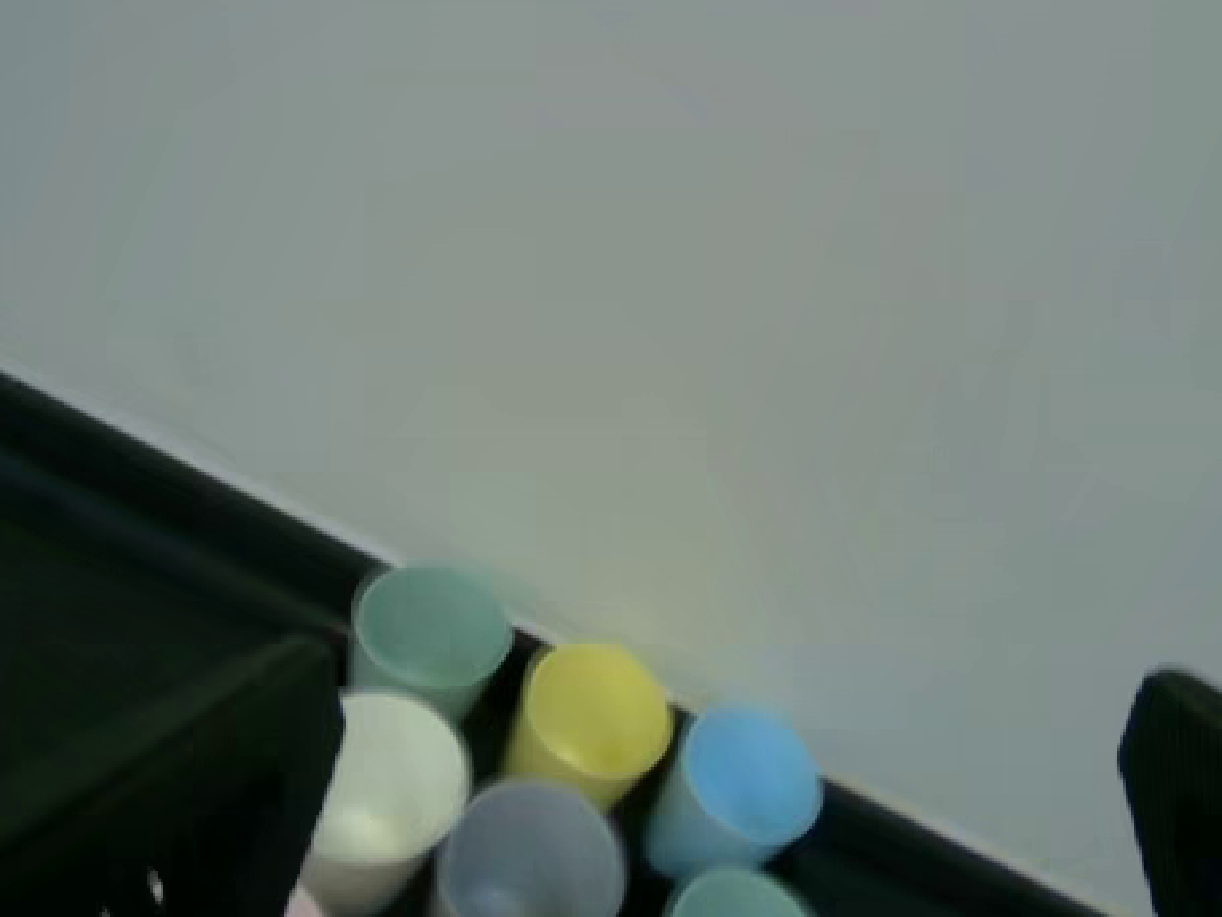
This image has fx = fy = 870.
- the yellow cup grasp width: 75 mm.
